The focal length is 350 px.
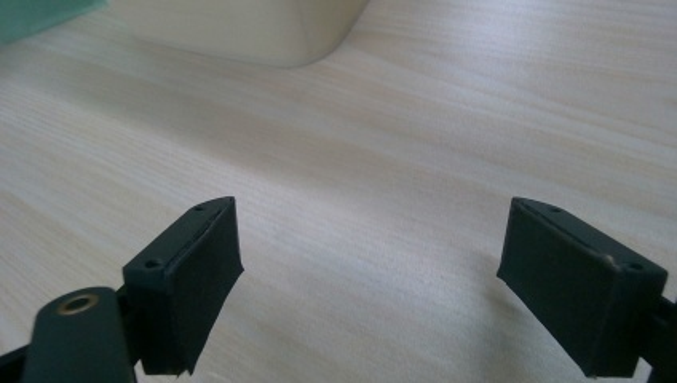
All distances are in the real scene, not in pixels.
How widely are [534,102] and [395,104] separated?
2.24 inches

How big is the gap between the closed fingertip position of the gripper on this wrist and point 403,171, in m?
0.03

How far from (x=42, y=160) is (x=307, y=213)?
14.0 centimetres

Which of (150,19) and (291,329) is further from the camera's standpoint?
(150,19)

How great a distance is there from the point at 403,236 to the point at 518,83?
0.286 ft

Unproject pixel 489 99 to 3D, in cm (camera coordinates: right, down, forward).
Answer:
(6.4, -3.9, 14.7)

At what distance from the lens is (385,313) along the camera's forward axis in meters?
0.11

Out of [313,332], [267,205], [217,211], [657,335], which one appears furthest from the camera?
[267,205]

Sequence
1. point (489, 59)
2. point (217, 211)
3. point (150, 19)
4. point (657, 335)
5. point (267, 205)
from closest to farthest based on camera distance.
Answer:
1. point (657, 335)
2. point (217, 211)
3. point (267, 205)
4. point (489, 59)
5. point (150, 19)

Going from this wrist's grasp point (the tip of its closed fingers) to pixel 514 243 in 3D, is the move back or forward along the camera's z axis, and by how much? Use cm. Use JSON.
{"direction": "back", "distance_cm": 2.6}

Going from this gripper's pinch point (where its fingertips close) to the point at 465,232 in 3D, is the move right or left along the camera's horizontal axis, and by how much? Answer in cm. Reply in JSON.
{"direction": "right", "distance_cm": 3.5}

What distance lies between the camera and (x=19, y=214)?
154mm

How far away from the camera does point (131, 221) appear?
0.14 meters

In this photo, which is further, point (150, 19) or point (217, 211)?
point (150, 19)

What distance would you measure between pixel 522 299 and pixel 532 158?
60mm

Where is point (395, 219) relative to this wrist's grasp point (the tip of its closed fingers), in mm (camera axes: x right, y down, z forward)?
(12, 4, 14)

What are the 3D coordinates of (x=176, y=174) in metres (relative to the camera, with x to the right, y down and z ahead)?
(-0.071, -0.007, 0.152)

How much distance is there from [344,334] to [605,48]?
0.538ft

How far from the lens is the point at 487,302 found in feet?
0.36

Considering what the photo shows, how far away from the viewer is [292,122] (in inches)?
6.18

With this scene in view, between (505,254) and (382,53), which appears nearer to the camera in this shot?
(505,254)

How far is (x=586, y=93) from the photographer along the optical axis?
0.14 meters

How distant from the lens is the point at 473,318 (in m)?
0.11

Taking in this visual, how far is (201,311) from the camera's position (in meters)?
0.07

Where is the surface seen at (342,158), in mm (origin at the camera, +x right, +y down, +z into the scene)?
(2, -13, 143)

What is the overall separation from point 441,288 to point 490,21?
0.446 feet

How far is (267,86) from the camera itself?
0.560ft
